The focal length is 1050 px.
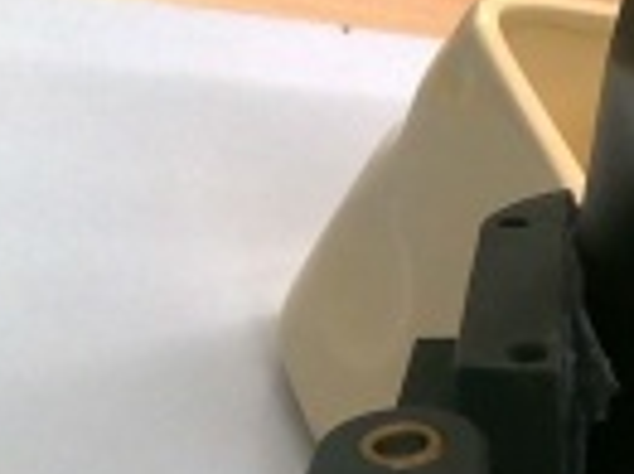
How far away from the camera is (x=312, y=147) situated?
0.332 metres

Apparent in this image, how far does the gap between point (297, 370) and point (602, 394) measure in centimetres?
17.2

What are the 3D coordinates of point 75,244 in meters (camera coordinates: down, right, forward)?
(0.002, -0.056, 0.275)

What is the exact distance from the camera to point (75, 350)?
0.256m

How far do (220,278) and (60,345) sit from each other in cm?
4.6

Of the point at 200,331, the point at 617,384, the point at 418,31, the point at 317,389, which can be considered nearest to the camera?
the point at 617,384

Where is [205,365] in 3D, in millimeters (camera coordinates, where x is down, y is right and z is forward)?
(31, -25, 266)

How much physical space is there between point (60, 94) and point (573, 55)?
0.145 metres

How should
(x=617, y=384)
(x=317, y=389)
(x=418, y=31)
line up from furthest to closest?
(x=418, y=31), (x=317, y=389), (x=617, y=384)

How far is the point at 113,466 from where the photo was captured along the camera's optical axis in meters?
0.239

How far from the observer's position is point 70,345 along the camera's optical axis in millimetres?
255

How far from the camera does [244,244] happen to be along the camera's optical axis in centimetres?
29.6

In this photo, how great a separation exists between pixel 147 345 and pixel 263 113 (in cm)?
9.7

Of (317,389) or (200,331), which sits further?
(200,331)

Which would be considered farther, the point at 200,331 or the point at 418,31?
the point at 418,31

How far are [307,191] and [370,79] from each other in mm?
66

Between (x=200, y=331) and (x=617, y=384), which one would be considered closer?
(x=617, y=384)

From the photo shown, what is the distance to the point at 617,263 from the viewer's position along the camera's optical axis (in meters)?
0.089

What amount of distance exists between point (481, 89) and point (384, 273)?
4.8 centimetres

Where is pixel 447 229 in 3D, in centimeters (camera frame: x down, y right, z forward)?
(-0.1, 2.6, 20.4)

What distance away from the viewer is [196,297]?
0.278m

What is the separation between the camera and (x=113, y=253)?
27.7 cm

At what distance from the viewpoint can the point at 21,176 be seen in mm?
283
